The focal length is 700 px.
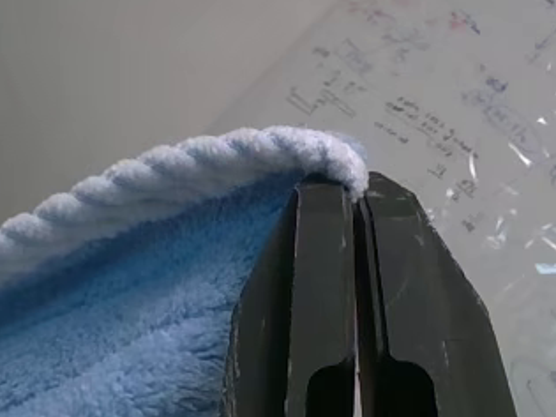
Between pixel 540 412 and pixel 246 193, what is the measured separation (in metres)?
0.91

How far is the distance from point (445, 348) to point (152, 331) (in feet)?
0.21

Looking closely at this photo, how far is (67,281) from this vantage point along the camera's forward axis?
0.439 feet

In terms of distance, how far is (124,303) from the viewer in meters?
0.13

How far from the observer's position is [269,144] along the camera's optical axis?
0.12m

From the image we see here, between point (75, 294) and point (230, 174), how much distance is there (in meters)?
0.04

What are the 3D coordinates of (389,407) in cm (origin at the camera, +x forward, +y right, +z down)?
(8.7, 1.4, 2.4)

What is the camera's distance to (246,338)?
9.0 cm

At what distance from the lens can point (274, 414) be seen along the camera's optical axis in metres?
0.08

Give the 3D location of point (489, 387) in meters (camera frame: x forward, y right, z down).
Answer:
(0.078, 0.023, 0.019)

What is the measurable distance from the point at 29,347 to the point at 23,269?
16 mm

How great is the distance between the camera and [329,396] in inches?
3.31

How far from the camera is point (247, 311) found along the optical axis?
3.73 inches

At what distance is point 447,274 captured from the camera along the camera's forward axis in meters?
0.09

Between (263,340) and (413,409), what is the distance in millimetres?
20

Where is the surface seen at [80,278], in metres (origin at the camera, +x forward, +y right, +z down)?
(0.134, -0.038, 0.013)

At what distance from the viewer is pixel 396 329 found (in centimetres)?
8.6
